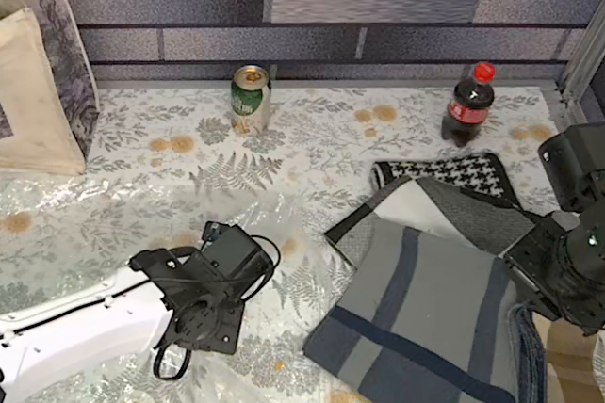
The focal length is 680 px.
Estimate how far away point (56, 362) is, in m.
0.508
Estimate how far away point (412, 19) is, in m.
1.168
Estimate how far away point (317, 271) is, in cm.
99.8
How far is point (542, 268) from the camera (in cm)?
64.0
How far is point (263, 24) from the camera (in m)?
1.185
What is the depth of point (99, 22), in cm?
117.1
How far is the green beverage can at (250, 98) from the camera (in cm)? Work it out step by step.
Endpoints: (248, 132), (253, 63)
Physical span ≈ 11.5 cm
Span in the image = sqrt((253 - 248)^2 + (132 - 63)^2) = 69 px
Depth = focal length * physical span / span in the image = 680 * 11.5 / 69 = 113.3 cm
